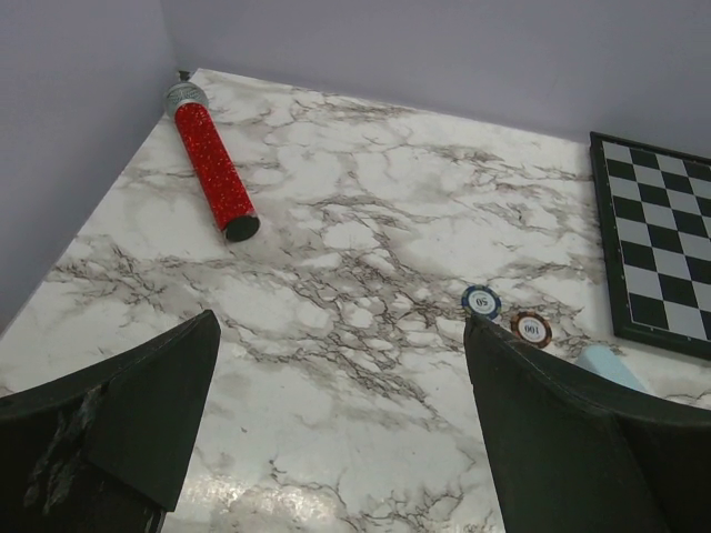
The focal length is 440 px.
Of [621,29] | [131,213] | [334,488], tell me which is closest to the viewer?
[334,488]

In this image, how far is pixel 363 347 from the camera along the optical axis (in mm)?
390

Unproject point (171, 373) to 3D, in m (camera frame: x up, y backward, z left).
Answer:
(-0.027, -0.113, 0.049)

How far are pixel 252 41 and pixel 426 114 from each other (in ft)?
0.835

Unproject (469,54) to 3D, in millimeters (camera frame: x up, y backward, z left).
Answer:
(274, -547, -140)

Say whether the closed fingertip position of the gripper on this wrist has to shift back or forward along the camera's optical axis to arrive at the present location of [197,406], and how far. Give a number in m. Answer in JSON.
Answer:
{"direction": "back", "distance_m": 0.019}

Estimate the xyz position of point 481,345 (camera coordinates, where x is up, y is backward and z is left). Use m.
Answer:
(-0.022, -0.130, -0.037)

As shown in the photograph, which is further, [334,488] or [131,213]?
[131,213]

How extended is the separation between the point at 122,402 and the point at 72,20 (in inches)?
19.17

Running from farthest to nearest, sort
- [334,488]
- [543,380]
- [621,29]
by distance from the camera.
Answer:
1. [621,29]
2. [334,488]
3. [543,380]

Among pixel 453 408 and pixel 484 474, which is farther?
pixel 453 408

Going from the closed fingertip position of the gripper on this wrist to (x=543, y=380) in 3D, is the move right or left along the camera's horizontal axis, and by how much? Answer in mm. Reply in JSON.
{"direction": "right", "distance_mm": 44}

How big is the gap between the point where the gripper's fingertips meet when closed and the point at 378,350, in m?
0.247

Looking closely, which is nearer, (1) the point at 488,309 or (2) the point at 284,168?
(1) the point at 488,309

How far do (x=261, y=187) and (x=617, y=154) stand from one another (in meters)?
0.456

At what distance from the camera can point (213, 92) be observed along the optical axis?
584 millimetres

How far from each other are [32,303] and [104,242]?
82 millimetres

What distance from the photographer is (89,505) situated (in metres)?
0.079

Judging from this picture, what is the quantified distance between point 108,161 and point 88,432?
523 millimetres

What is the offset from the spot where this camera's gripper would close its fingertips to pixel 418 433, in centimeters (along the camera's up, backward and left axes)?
(-11.2, -20.1, -5.5)

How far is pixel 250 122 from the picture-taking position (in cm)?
55.4

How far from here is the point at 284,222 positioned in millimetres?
463

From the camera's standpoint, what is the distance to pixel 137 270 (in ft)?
1.350

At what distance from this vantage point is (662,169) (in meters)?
0.554

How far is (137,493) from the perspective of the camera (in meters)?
0.096

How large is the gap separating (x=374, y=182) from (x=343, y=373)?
240 millimetres

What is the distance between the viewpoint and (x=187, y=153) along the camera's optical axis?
20.05 inches
